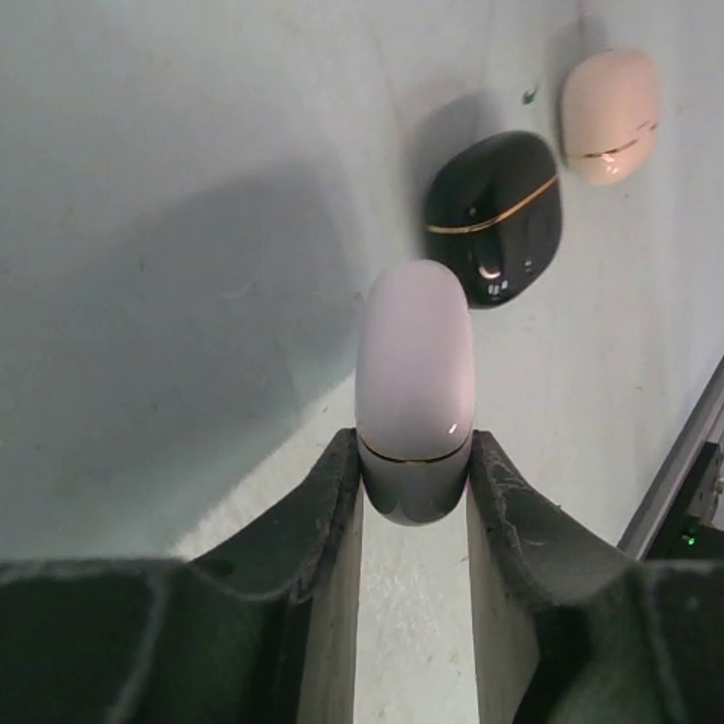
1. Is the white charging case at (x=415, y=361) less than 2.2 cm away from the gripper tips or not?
no
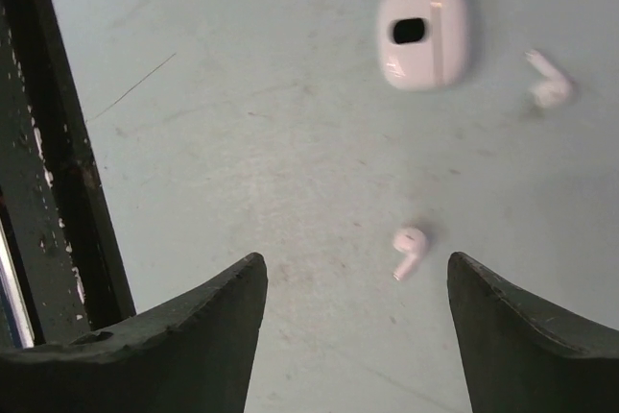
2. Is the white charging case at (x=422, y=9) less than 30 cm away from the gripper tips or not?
yes
